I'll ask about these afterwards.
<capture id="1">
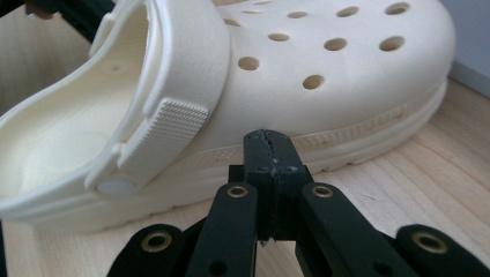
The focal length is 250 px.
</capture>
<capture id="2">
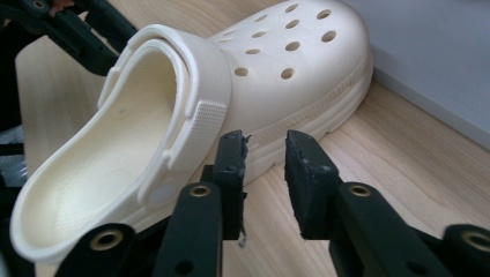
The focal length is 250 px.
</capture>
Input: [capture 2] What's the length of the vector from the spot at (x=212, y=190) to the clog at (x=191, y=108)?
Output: Roughly 4.5 centimeters in a straight line.
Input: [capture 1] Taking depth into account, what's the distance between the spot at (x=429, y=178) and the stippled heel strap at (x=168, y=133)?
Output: Just about 13.7 centimeters.
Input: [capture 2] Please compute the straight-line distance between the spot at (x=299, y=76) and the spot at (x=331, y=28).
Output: My estimate is 4.1 centimeters.
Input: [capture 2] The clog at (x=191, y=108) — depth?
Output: About 10.4 centimeters.
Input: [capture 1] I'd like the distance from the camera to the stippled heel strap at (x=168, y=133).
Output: Approximately 8.6 centimeters.
